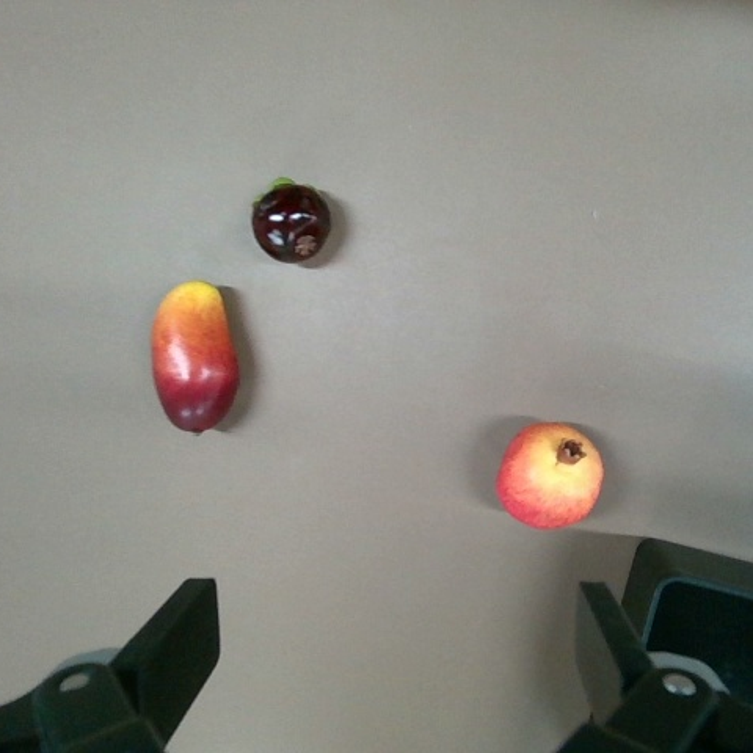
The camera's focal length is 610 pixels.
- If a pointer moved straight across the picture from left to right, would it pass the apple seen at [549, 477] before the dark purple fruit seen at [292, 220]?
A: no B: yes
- A: no
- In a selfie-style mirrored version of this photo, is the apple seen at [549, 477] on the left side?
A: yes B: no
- A: yes
